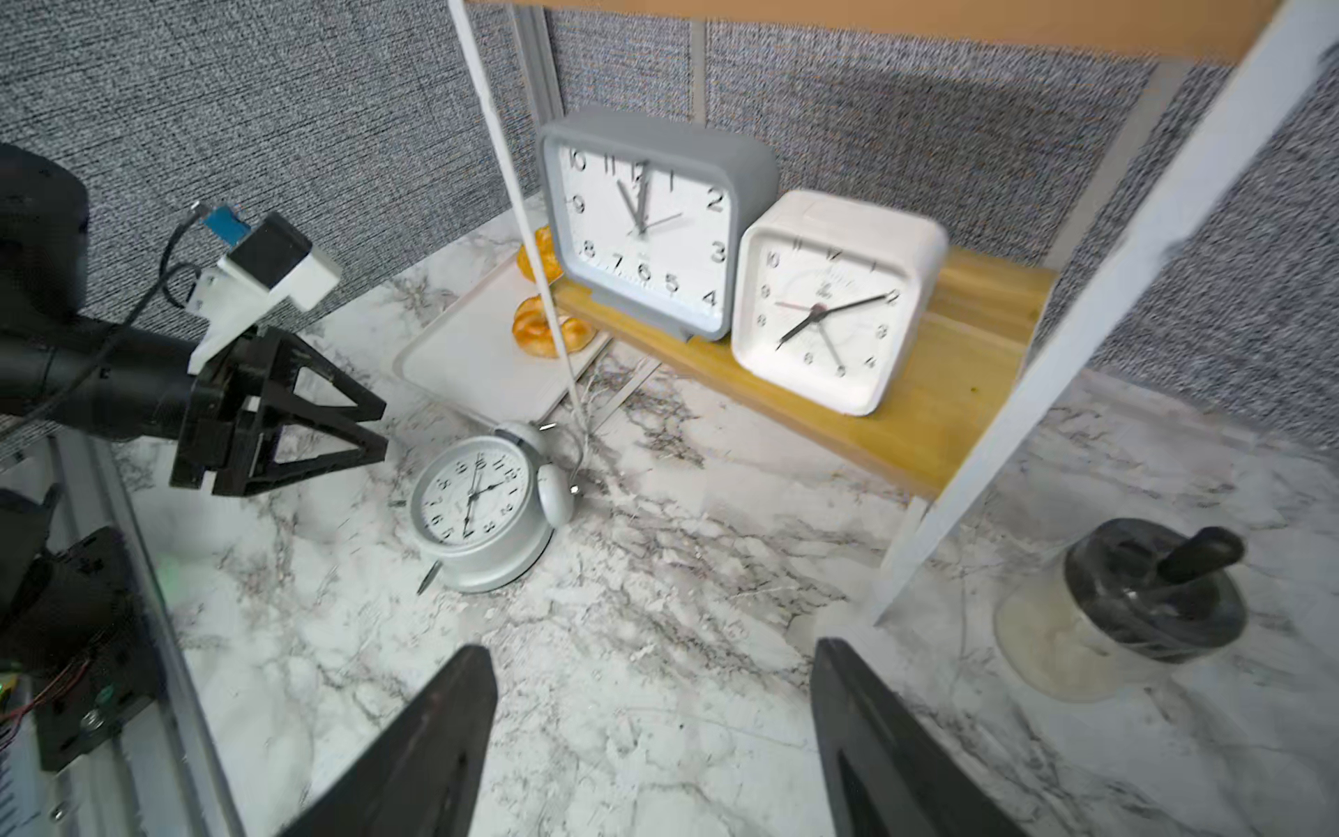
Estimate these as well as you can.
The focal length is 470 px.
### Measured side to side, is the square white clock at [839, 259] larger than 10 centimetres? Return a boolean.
false

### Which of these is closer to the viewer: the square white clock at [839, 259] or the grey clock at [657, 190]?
It looks like the square white clock is nearer.

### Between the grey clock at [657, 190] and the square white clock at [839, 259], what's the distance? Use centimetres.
The distance is about 10.7 centimetres.

